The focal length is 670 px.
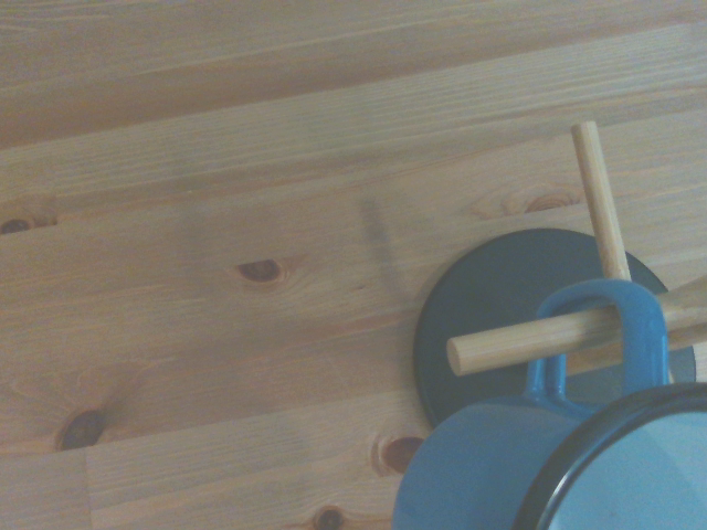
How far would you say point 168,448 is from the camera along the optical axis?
391mm

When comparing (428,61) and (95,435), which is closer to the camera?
(95,435)

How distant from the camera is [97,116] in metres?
0.429

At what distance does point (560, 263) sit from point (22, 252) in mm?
326

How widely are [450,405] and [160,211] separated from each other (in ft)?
0.695

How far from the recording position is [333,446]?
0.387 m

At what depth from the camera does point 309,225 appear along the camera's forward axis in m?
0.413

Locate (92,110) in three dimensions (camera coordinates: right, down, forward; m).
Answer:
(-0.167, -0.098, 0.430)

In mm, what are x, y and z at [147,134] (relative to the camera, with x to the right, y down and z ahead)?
(-131, -83, 426)

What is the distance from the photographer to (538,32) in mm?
429

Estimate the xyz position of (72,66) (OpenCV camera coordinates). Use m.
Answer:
(-0.182, -0.128, 0.435)

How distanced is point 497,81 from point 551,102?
3.6 centimetres

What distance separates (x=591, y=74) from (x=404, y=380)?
0.225 meters

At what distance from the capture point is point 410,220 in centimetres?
41.1

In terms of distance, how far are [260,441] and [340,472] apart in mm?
50

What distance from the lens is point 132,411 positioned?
15.60 inches

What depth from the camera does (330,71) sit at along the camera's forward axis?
43.0 centimetres

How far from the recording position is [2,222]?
1.380 ft

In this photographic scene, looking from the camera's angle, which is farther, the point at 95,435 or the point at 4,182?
the point at 4,182

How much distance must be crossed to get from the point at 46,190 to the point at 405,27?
25.0 cm
